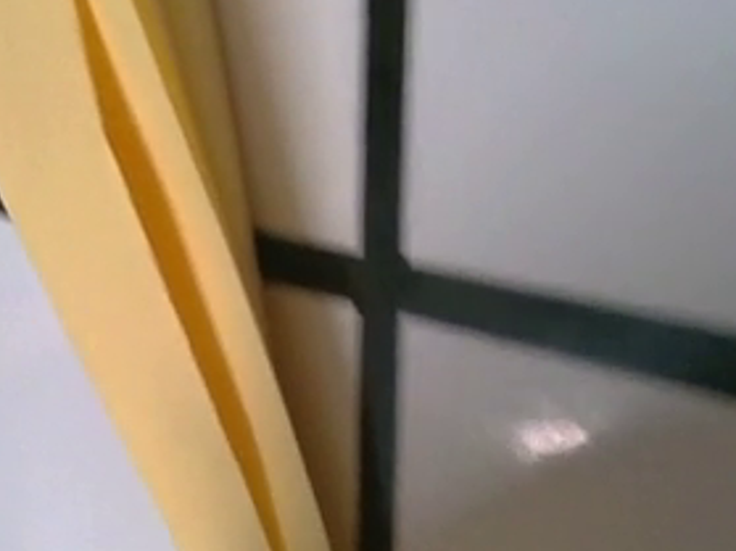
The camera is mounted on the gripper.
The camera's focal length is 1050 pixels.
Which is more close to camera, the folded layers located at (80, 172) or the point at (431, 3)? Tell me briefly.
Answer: I'd say the point at (431, 3).
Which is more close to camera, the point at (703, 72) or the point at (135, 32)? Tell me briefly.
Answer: I'd say the point at (703, 72).
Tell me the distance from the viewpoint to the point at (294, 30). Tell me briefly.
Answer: About 7.4 cm.
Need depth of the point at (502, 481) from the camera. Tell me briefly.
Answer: It's 7.0 cm away.
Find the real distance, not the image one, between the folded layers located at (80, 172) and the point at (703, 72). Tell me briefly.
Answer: I'd say 5.2 cm.
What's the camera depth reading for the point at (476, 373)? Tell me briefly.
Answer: Looks like 7.0 cm.
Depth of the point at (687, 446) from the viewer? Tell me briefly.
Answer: The depth is 6.1 cm.
